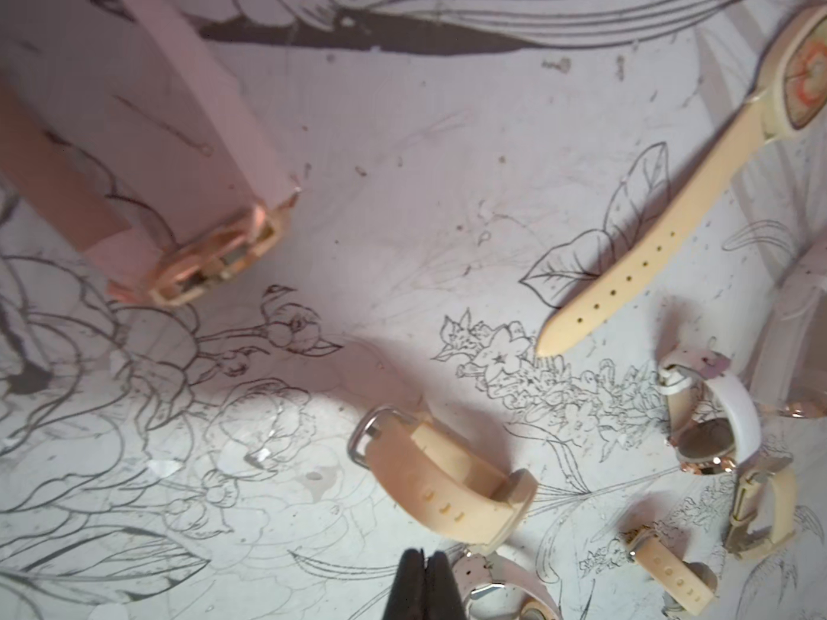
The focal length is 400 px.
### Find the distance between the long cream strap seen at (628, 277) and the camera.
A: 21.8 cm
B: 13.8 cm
B

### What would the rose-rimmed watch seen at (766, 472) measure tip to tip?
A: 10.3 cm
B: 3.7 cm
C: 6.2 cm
C

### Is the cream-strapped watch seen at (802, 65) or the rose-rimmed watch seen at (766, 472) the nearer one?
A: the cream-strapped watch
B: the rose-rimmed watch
A

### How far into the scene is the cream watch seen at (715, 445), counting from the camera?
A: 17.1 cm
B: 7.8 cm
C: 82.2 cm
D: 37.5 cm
A

